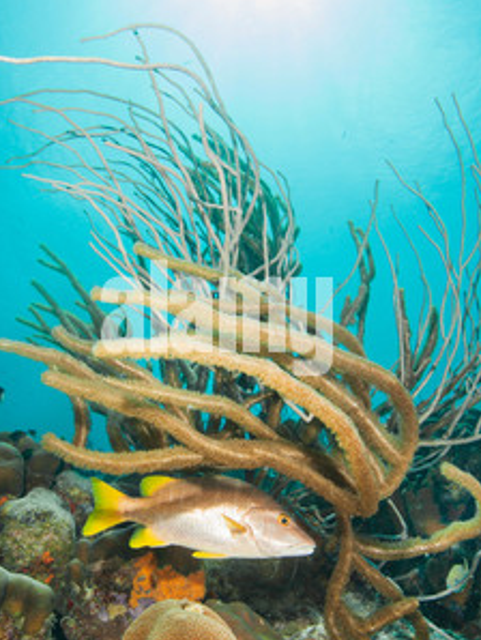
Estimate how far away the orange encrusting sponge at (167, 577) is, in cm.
83.0
